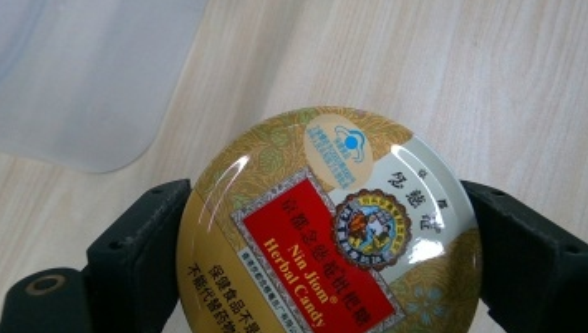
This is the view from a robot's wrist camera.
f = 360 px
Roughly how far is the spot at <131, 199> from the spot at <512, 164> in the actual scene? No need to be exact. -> 179 mm
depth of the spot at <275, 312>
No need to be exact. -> 76 mm
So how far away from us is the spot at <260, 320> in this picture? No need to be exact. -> 76 mm
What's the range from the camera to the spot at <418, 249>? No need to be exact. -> 77 mm
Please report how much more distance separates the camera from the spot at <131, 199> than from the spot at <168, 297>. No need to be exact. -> 88 mm
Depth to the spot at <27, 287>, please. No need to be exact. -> 61 mm
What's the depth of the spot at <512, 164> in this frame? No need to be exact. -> 169 mm
